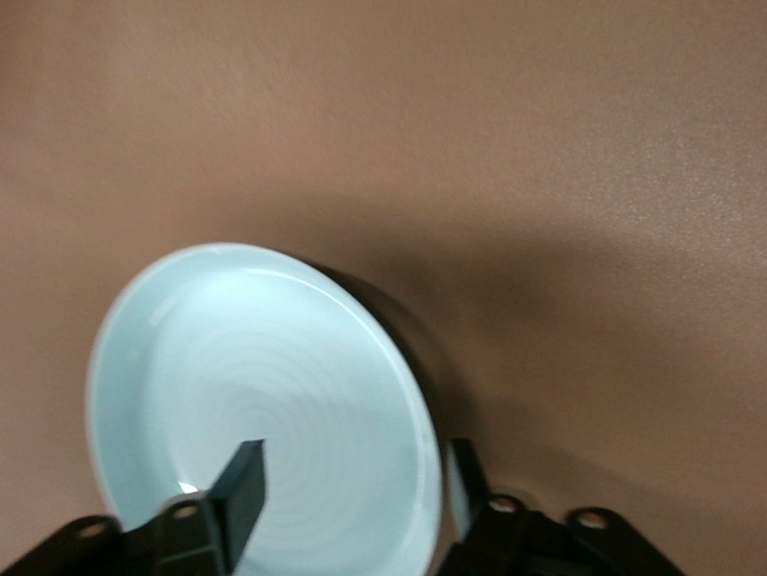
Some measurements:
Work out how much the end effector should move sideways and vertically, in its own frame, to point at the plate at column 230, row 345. Move 0.063 m left and 0.026 m up.
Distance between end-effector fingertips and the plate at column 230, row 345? 0.093 m in a straight line.
